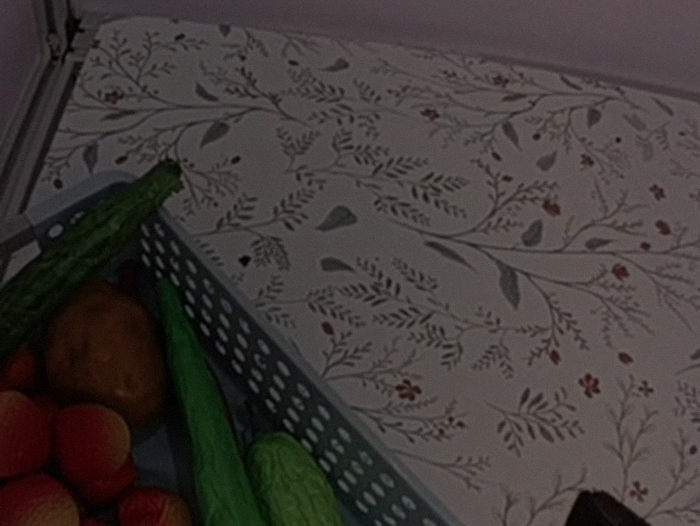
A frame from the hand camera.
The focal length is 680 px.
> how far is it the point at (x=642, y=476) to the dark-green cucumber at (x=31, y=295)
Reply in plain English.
From the point at (x=642, y=476) to the dark-green cucumber at (x=31, y=295) it is 383 millimetres.
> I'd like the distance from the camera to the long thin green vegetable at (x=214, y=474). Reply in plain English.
The distance between the camera and the long thin green vegetable at (x=214, y=474) comes out to 313 millimetres.
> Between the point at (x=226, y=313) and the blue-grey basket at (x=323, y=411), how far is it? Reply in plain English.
The distance from the blue-grey basket at (x=323, y=411) to the point at (x=226, y=313) is 73 millimetres.
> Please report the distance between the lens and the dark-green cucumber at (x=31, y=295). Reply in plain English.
Relative to the camera, the dark-green cucumber at (x=31, y=295) sits at a depth of 318 millimetres.
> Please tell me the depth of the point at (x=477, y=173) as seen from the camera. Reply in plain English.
The estimated depth of the point at (x=477, y=173) from the camera is 530 millimetres.
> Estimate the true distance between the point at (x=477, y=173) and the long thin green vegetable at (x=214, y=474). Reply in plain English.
The Euclidean distance from the point at (x=477, y=173) to the long thin green vegetable at (x=214, y=474) measures 322 millimetres.
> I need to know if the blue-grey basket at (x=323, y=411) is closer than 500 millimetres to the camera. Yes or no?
Yes
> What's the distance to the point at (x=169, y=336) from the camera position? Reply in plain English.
The depth of the point at (x=169, y=336) is 356 millimetres.
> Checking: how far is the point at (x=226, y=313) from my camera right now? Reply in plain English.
From the lens, the point at (x=226, y=313) is about 349 millimetres away.
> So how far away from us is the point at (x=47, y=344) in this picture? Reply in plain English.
From the viewpoint of this photo, the point at (x=47, y=344) is 336 millimetres away.
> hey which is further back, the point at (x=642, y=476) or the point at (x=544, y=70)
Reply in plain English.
For the point at (x=642, y=476) versus the point at (x=544, y=70), the deeper object is the point at (x=544, y=70).
